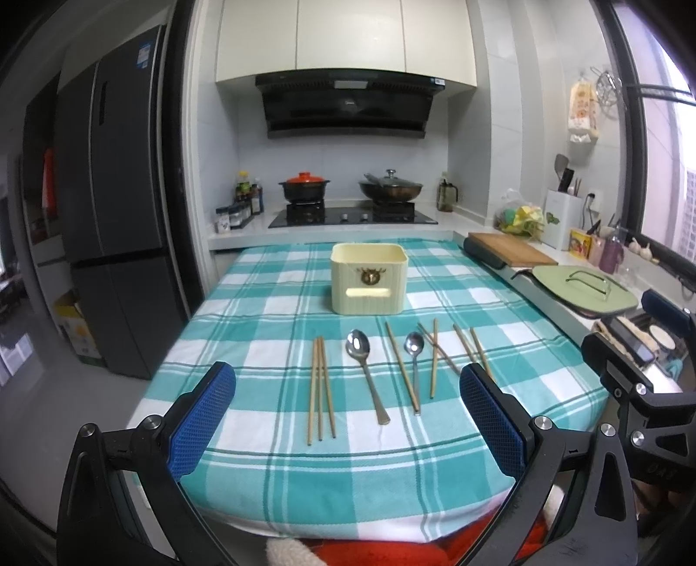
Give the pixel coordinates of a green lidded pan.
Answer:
[583,294]

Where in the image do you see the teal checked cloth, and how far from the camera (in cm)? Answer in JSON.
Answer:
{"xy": [270, 314], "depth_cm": 58.0}

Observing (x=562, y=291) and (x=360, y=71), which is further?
(x=360, y=71)

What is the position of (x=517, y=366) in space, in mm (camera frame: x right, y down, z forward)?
(312, 142, 401)

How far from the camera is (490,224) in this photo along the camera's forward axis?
1124mm

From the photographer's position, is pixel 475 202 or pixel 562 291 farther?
pixel 475 202

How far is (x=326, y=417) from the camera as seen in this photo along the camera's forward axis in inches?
13.25

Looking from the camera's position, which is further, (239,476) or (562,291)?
(562,291)

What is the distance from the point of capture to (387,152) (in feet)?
4.589

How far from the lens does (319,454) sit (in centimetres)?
28.1

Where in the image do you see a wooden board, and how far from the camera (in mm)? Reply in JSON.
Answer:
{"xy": [509, 255], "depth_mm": 701}

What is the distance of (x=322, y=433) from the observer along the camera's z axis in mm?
310

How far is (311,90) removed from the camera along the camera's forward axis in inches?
40.89

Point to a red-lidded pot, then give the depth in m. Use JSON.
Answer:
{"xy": [305, 185], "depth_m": 1.139}

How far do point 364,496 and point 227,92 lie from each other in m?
1.577

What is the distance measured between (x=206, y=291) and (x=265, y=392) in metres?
0.782

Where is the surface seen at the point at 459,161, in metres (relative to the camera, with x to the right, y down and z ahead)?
(0.637, -0.706, 1.286)

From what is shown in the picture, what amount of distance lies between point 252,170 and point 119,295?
1.005 m

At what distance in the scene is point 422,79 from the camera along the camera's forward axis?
918 mm

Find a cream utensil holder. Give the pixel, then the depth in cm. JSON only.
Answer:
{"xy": [369, 283], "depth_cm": 53.9}

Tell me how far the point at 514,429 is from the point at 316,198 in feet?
4.115

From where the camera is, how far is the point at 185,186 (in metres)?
0.814

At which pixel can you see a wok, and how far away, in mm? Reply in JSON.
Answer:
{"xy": [390, 188], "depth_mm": 1122}
